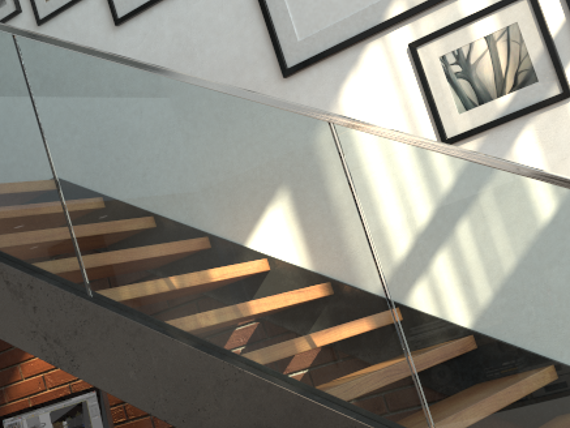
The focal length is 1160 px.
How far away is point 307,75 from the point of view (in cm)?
461

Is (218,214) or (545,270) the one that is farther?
(218,214)

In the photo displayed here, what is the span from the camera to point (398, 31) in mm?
4384

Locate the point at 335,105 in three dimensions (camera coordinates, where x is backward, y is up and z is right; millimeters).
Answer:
(-4550, 426, 196)

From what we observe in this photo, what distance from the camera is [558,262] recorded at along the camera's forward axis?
9.60ft

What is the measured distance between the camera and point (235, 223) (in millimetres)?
3436

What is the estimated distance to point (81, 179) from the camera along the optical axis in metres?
3.75

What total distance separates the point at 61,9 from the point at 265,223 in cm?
233

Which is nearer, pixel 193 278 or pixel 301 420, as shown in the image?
pixel 301 420

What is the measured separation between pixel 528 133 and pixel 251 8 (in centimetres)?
127

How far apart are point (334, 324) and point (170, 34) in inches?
82.5

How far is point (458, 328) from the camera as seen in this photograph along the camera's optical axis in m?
3.08

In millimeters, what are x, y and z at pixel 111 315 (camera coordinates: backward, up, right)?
(-3667, -323, -555)

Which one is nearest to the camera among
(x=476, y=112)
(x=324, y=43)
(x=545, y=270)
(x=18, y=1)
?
(x=545, y=270)

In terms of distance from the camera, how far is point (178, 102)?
3.52 metres

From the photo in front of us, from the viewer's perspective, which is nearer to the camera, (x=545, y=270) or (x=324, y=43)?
(x=545, y=270)

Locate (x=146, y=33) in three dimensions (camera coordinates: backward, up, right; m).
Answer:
(-5.02, 0.79, -0.61)

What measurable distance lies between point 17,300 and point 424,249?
4.95 feet

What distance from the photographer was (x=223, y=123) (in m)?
3.43

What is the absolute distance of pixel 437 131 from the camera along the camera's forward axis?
14.1ft

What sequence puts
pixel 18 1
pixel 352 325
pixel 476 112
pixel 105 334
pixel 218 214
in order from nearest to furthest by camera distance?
pixel 352 325 → pixel 218 214 → pixel 105 334 → pixel 476 112 → pixel 18 1

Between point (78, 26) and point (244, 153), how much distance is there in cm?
212

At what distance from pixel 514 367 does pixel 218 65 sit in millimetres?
2257
